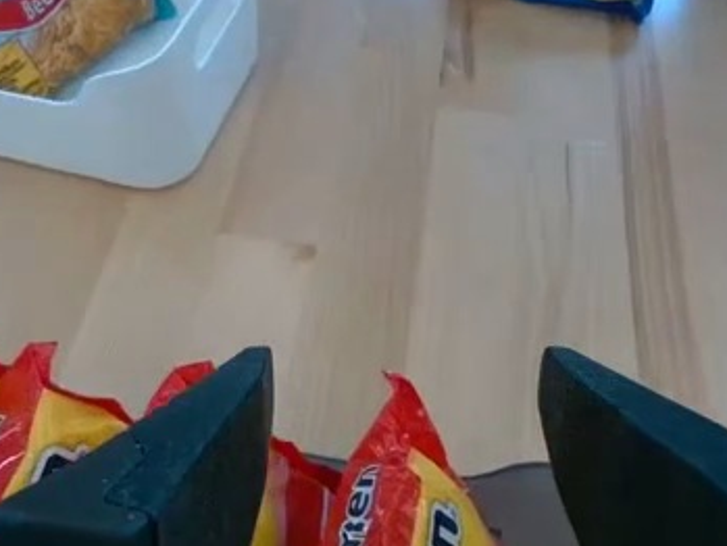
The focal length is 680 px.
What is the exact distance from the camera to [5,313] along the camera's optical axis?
0.950 feet

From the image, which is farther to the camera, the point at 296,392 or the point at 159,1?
the point at 159,1

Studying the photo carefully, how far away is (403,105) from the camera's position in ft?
1.179

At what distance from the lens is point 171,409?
0.266ft

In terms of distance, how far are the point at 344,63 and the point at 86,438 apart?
0.890 feet

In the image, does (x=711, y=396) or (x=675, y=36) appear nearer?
(x=711, y=396)

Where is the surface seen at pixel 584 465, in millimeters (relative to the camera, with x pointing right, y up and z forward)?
(29, -26, 91)

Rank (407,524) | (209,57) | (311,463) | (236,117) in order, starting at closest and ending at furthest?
(407,524) < (311,463) < (209,57) < (236,117)

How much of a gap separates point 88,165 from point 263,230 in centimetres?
8.9

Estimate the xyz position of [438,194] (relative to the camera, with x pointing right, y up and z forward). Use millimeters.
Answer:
(36, 38, 327)

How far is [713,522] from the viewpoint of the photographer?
65 mm

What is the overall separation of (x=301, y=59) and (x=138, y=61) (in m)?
0.092

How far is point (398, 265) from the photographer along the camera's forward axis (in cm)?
30.6

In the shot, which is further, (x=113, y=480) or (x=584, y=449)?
(x=584, y=449)

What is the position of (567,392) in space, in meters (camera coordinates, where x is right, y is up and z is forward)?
(0.028, -0.017, 0.095)

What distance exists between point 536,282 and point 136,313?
17.6cm

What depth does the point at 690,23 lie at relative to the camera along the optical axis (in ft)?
1.315

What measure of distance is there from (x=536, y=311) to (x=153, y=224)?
180 mm

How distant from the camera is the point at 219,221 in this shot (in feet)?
1.041

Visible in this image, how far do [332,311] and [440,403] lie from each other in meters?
0.060

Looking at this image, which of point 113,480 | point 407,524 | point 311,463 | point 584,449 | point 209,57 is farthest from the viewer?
point 209,57

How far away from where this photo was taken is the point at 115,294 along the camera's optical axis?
0.296m

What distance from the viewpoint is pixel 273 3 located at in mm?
407
